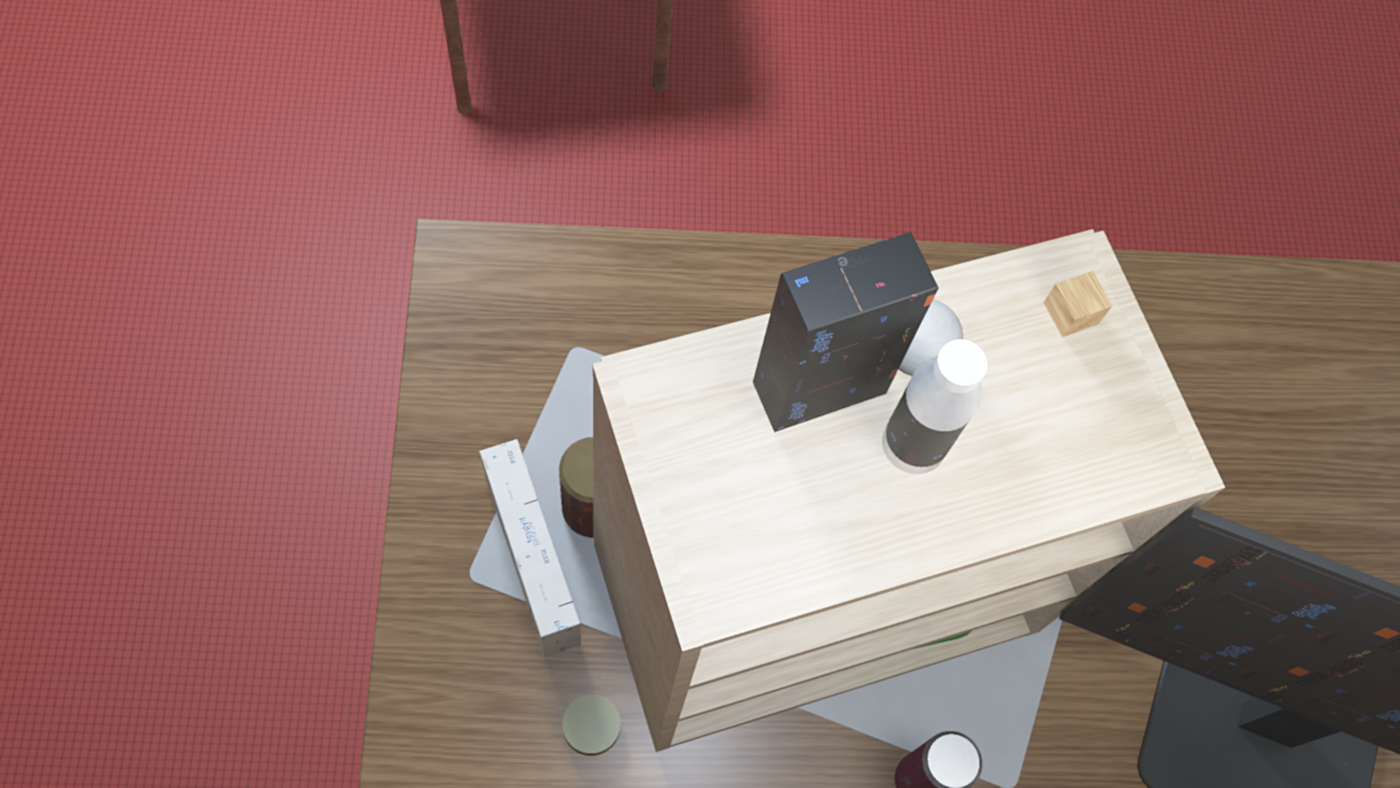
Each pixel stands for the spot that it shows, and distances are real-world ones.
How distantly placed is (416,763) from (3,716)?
1225 mm

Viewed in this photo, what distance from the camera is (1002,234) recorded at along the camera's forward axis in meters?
2.670

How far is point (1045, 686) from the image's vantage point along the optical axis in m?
1.391

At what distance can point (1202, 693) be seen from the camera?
1.389 m

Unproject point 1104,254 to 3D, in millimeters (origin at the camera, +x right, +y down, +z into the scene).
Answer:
(306, -105, 1060)

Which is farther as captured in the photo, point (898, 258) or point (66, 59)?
point (66, 59)

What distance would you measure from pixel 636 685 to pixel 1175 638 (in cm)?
49.8

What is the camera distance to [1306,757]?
1371mm

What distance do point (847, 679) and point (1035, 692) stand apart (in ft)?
0.624

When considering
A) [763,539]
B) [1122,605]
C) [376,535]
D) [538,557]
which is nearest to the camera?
[763,539]

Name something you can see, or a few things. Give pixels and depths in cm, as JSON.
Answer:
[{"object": "box", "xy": [531, 548], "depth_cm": 131.6}, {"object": "cap", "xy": [591, 725], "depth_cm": 132.7}]

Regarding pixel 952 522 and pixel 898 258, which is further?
pixel 952 522

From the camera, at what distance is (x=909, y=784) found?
128.5 centimetres

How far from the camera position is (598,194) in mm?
2643

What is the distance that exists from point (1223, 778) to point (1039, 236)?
58.44 inches

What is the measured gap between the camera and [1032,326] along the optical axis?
40.66 inches

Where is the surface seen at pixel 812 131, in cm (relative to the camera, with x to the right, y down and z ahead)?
(21.9, -51.1, 273.0)

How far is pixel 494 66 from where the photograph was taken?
2.737 metres
